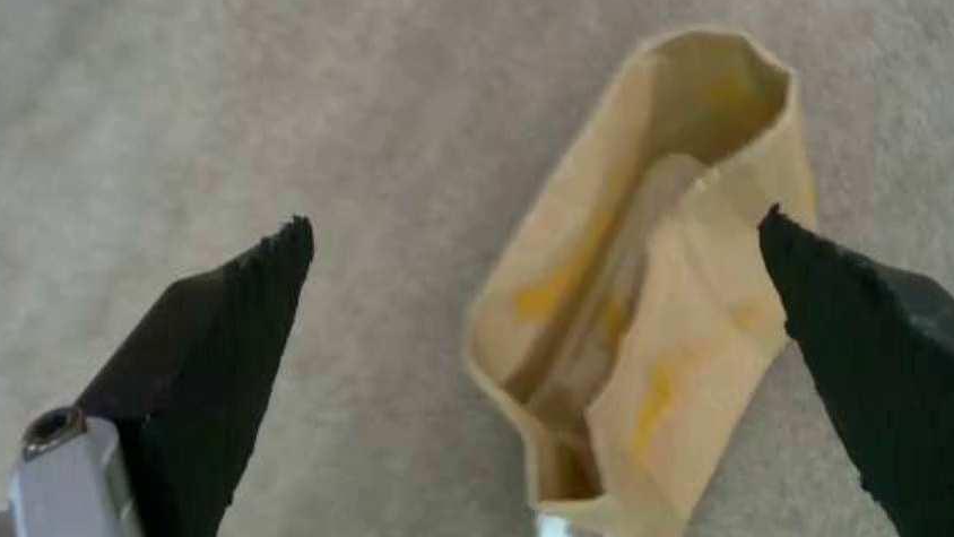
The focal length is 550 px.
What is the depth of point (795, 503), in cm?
24.4
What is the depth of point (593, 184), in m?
0.259
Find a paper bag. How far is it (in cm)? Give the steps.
Pixel: (687, 144)
Endpoints: (529, 212), (781, 347)
Size in pixels = sqrt((781 - 529)**2 + (347 - 212)**2) = 286 px
True size ~ 13.1 cm
Depth = focal length * true size / size in pixels = 550 * 13.1 / 286 = 25.2 cm
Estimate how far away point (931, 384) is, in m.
0.078
